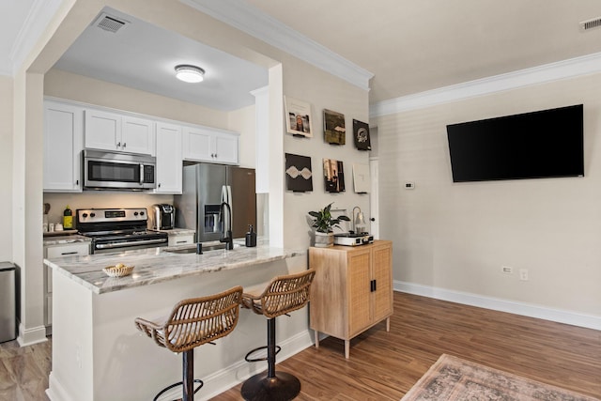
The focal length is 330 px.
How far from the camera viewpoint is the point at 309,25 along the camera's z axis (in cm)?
272

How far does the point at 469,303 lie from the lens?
4.14 metres

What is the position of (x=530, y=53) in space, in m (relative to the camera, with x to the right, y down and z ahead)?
(2.28, -1.46, 3.27)

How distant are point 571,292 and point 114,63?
547cm

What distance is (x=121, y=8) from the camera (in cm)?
202

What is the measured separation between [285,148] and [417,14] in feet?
4.85

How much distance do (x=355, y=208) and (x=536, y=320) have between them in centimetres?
233

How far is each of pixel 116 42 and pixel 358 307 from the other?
10.8ft

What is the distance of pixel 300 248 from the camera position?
3.04m

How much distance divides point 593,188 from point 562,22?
1.73 m

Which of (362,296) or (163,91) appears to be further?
(163,91)

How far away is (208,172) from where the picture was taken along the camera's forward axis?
450 cm

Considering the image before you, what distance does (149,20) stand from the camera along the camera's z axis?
220 centimetres

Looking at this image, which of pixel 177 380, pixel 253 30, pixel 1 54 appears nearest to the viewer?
pixel 177 380

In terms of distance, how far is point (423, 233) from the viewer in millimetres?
4562

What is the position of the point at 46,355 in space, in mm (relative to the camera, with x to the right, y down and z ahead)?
(-2192, 1337, 2844)

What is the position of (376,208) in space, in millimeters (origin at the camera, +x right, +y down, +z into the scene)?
(1309, 146, 5707)

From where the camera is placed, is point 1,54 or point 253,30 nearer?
point 253,30

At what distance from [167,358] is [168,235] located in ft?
7.86

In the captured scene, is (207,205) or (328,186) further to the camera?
(207,205)

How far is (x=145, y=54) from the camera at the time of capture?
3.32m

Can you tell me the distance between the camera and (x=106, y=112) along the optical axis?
388cm

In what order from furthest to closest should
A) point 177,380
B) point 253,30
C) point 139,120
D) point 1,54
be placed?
point 139,120 > point 1,54 > point 253,30 > point 177,380
